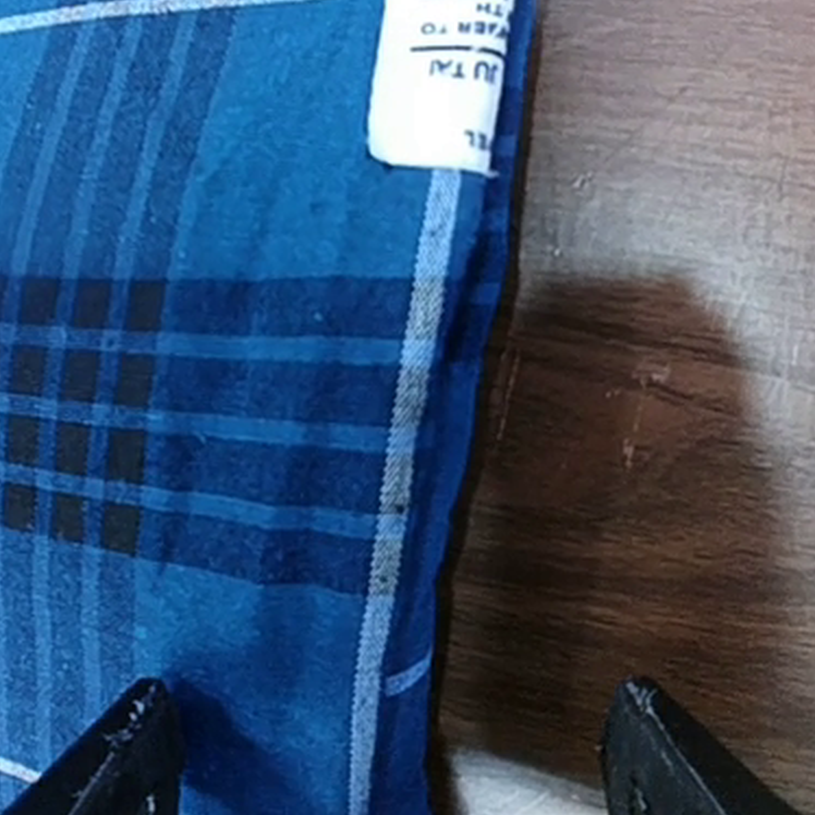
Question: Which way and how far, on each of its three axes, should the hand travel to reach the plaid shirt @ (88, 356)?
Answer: Left: 4.3 centimeters, then up: 4.4 centimeters, then forward: 2.6 centimeters

